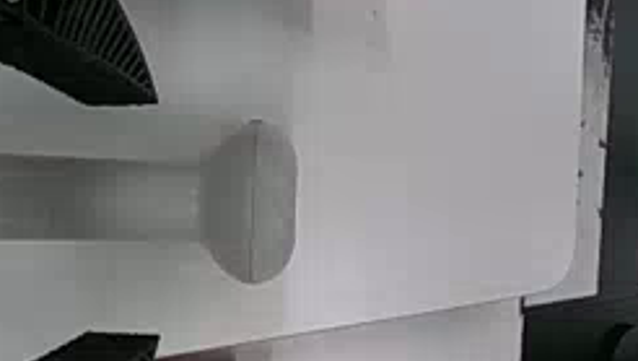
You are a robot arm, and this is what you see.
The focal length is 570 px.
> How much is the distance from point (x=351, y=341) to point (x=130, y=9)?
a: 0.08 meters
b: 0.11 meters
c: 0.17 meters
d: 0.25 meters
d
> Check whether the distance from the camera to point (x=130, y=9) exceeds 0.1 meters.
a: Yes
b: No
a
> How far into the scene is point (x=626, y=312), counting from the camera?
a: 1.95 meters
b: 9.24 meters
c: 3.28 meters
d: 5.50 meters
a
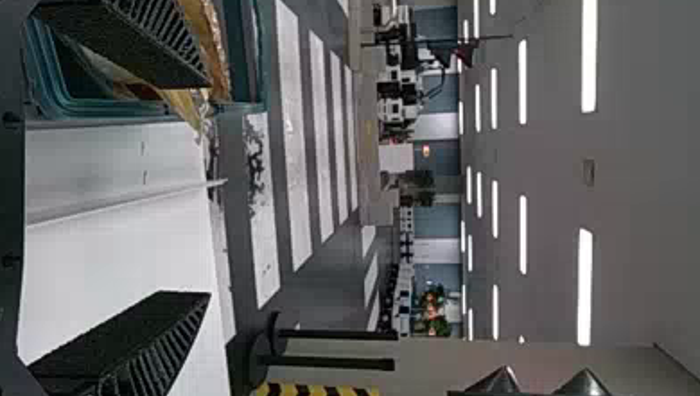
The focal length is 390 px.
> How much is the distance from point (x=503, y=359) to point (x=253, y=321)?
a: 1.71 meters
b: 2.91 meters
a
> Check whether the distance from the camera to point (x=349, y=282) exceeds 9 meters.
a: Yes
b: No
b
> How far into the scene is point (x=503, y=359), counting from the camera?
a: 2.69 meters
b: 5.10 meters
a
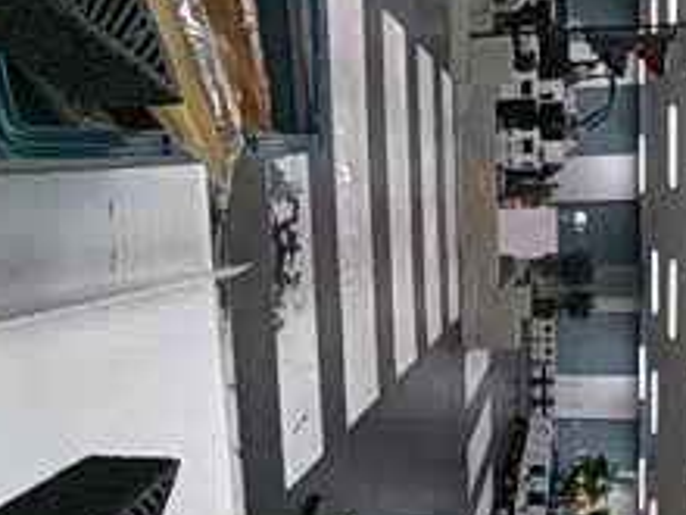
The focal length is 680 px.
> How much is the distance from point (x=587, y=313) to point (x=166, y=173)?
a: 13.29 meters
b: 20.98 meters
a
> Check whether the distance from the camera to point (x=587, y=313) exceeds 30 meters.
a: Yes
b: No
b
> How far into the scene is point (x=257, y=223), counting from the camera?
a: 9.42 meters
b: 1.23 meters
c: 2.43 meters
d: 4.78 meters
c
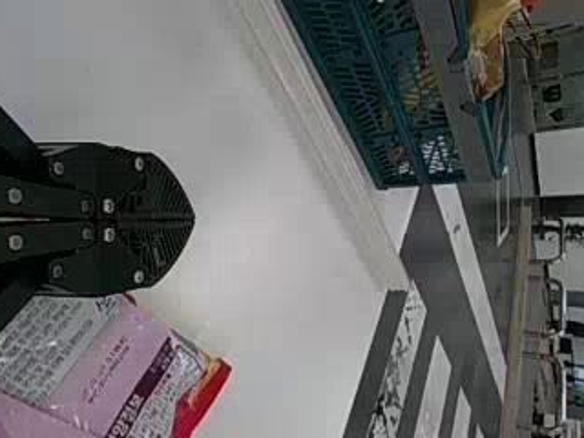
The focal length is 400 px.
> How much is the distance from point (x=480, y=360) to point (x=380, y=365)?
a: 7.46 meters
b: 4.54 meters
c: 12.25 meters
d: 2.76 meters
d
> Check whether the distance from the camera to point (x=480, y=360) exceeds 1.7 meters.
a: Yes
b: No
a
> How far into the scene is point (x=309, y=132), counting from the camera?
a: 0.20 meters
b: 0.41 meters
b
